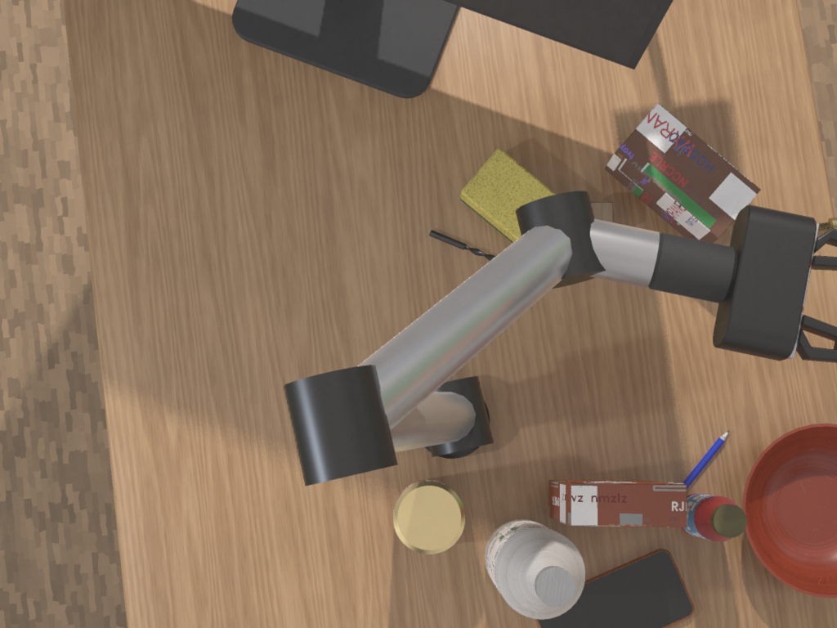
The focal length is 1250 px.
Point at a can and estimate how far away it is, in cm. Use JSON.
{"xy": [428, 517], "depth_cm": 114.1}
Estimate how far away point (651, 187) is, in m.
1.24
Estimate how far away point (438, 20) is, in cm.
131.2
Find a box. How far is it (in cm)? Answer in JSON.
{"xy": [618, 503], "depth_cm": 108.6}
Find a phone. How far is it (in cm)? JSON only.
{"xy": [630, 597], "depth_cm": 124.5}
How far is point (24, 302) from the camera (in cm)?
221.5
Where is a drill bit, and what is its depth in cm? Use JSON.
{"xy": [459, 244], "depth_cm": 128.7}
